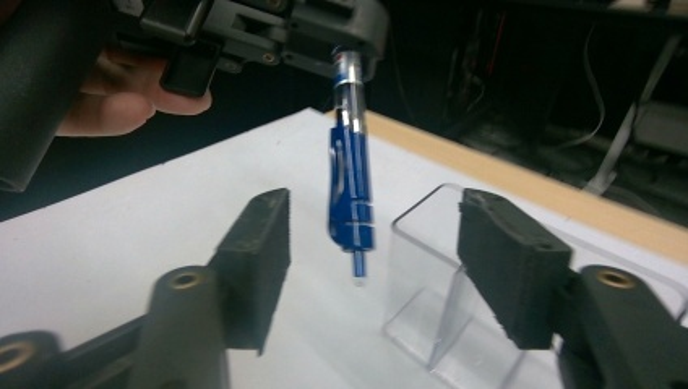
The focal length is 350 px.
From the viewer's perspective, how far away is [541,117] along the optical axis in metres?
1.425

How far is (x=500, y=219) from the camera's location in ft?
0.272

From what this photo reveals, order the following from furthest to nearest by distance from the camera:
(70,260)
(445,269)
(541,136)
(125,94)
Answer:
(541,136) > (70,260) > (445,269) > (125,94)

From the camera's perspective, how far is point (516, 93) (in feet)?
5.409

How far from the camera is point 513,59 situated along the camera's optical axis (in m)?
1.687

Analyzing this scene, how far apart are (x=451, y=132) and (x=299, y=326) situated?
1.601 metres

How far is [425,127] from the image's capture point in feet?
5.213

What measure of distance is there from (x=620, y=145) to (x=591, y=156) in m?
0.382

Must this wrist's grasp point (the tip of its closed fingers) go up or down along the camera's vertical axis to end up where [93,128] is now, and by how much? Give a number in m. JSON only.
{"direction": "up", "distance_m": 0.032}

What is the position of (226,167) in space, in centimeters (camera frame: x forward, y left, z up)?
(43.4, 14.4, 3.2)

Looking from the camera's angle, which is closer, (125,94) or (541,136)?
(125,94)

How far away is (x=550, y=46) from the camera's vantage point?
1362 millimetres

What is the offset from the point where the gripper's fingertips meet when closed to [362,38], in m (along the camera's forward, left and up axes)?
(0.023, 0.001, 0.066)

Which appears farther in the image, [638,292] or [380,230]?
[380,230]

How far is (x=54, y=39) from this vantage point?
0.380 ft

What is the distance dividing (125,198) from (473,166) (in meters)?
0.423

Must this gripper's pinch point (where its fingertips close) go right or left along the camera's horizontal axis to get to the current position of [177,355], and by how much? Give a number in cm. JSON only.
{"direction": "left", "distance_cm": 3.1}

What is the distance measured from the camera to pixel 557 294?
70mm

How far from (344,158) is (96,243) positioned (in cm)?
31.1

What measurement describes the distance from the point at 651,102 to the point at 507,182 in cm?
118.0

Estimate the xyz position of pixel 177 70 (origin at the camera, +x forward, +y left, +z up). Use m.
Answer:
(0.147, 0.069, 0.052)

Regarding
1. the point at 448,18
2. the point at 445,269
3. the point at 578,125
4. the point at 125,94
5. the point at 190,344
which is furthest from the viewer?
the point at 578,125

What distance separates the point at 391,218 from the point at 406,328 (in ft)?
0.473

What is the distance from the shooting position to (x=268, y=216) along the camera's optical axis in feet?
0.265

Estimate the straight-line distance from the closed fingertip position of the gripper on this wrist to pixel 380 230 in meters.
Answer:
0.232

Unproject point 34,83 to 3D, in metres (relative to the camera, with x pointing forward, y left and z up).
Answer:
(0.112, 0.098, 0.035)

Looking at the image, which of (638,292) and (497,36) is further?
(497,36)
